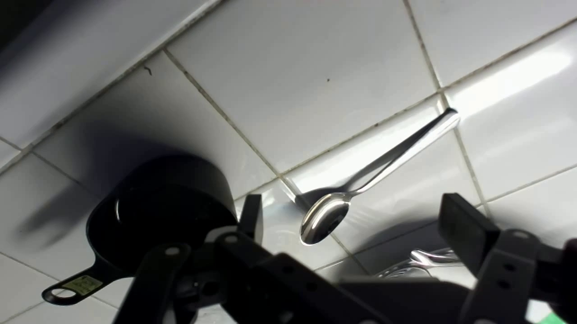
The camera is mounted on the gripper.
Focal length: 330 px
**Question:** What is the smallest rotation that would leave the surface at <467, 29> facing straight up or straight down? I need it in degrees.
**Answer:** 0

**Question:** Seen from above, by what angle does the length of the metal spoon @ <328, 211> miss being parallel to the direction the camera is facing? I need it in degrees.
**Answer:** 48

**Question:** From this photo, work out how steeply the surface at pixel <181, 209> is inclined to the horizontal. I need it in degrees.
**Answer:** 2

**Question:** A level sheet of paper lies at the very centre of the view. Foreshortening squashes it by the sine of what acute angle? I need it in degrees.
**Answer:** 50

